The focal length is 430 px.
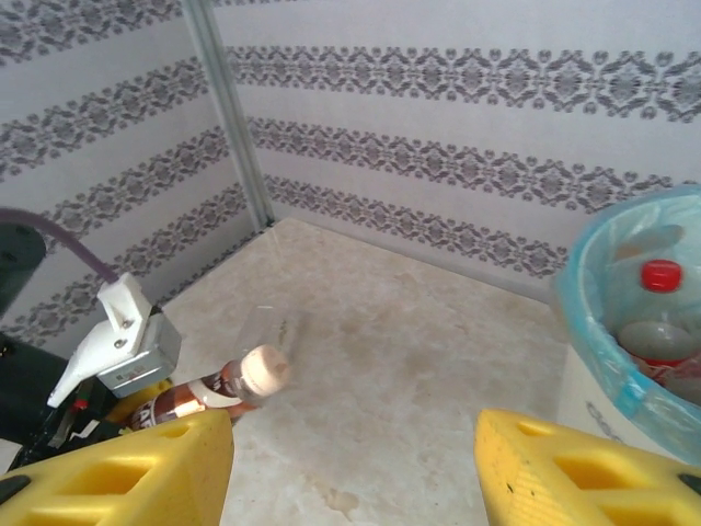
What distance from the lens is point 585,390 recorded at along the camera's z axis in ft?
1.00

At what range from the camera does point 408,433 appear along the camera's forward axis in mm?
553

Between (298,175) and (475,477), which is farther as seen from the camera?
(298,175)

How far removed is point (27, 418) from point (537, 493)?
11.89 inches

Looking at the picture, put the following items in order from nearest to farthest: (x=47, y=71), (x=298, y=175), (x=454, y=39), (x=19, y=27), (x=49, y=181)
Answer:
1. (x=454, y=39)
2. (x=19, y=27)
3. (x=47, y=71)
4. (x=49, y=181)
5. (x=298, y=175)

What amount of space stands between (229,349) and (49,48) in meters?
0.52

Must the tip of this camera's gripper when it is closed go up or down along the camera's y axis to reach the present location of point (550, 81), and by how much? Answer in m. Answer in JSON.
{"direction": "up", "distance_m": 0.260}

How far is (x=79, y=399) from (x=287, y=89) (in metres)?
0.66

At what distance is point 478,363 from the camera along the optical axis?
0.62 metres

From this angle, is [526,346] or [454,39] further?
[526,346]

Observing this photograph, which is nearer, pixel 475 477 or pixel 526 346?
pixel 475 477

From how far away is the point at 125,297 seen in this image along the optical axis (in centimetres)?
27.0

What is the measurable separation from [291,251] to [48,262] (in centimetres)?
42.6

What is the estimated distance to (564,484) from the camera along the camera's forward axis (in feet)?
0.20

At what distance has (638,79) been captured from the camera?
0.46 m

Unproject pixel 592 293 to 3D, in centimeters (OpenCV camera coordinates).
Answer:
(16.7, 1.8, 29.7)

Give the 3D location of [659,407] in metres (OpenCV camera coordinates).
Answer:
(0.165, 0.074, 0.227)

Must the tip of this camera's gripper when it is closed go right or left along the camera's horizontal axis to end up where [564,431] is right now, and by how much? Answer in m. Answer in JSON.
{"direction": "right", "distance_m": 0.038}

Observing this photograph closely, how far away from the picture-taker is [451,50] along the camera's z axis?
1.857ft

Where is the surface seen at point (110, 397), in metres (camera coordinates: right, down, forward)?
(-0.159, 0.086, 0.283)

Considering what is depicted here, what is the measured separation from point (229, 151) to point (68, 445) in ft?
2.51

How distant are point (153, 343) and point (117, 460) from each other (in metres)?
0.21

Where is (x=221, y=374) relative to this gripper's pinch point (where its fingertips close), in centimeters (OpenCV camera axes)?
(-9.1, 4.0, 20.9)

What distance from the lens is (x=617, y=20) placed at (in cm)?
44.5

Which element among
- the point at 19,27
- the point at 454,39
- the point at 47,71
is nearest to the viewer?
the point at 454,39

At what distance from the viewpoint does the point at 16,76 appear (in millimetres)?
604

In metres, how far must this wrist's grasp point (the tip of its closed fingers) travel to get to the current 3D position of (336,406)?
0.53
